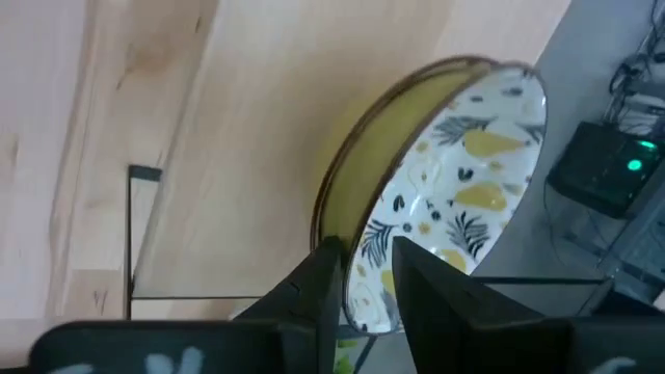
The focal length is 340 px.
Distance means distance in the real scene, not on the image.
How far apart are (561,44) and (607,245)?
1.481m

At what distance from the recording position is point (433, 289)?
0.232 ft

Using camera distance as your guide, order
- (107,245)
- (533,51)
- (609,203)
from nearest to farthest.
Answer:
(533,51) → (107,245) → (609,203)

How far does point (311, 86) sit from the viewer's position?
0.139 metres

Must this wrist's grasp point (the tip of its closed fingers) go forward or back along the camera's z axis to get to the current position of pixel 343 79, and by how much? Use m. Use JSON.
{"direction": "forward", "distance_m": 0.035}

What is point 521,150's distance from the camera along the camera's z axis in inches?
6.00

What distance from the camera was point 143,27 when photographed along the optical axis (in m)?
0.228

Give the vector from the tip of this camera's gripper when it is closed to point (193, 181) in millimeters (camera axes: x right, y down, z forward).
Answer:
(-66, -22, 24)

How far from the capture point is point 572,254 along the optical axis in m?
2.603

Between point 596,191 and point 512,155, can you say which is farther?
point 596,191

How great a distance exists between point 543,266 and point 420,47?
10.641 ft

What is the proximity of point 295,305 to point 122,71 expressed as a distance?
0.802ft

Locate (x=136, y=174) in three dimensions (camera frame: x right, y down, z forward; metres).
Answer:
(-0.157, -0.012, 0.267)

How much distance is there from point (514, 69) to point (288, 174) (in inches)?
3.79

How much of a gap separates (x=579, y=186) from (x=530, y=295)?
1089 millimetres

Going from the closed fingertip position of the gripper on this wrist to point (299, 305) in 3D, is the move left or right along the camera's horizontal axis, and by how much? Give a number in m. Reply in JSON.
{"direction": "left", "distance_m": 0.017}

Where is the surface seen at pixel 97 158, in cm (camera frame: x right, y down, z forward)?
(-17.7, -2.3, 24.9)

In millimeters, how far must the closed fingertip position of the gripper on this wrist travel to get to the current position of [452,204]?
82

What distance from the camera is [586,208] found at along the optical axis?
97.19 inches

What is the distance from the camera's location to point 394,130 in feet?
0.329

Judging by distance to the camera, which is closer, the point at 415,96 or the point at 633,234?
the point at 415,96

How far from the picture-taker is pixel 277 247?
16.7cm

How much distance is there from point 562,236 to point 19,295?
10.384ft

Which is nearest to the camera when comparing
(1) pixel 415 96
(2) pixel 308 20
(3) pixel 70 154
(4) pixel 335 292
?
(4) pixel 335 292

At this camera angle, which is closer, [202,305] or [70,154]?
[202,305]

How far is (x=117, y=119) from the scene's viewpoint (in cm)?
24.5

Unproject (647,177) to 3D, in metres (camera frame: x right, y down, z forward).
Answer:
(1.873, -0.075, 1.982)
